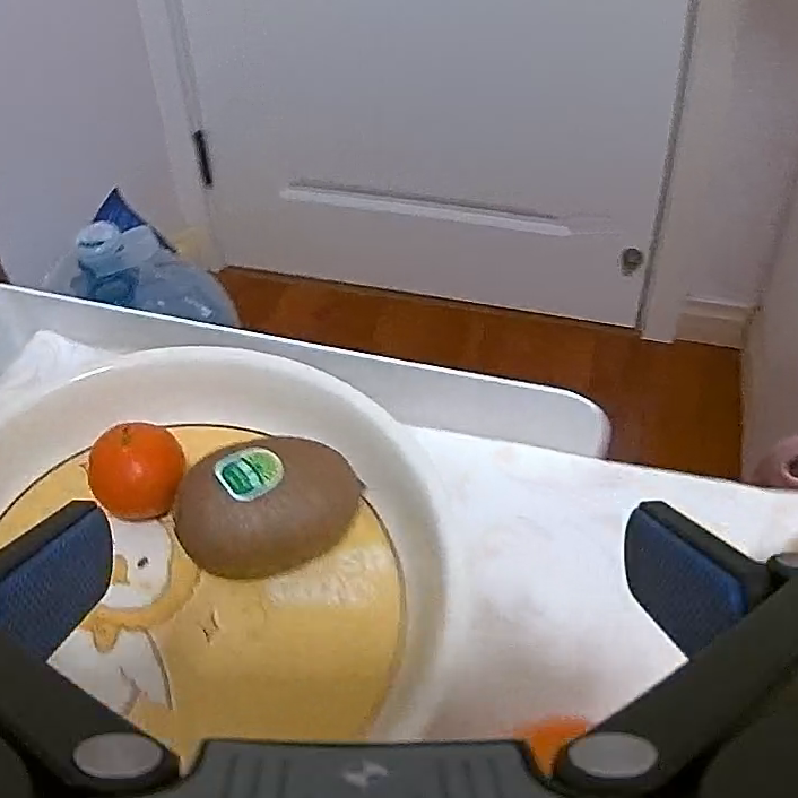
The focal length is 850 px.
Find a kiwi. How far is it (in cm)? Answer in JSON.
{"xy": [259, 506], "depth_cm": 26.5}
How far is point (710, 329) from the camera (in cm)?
136.0
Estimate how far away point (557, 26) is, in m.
1.089
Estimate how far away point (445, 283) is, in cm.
146.9
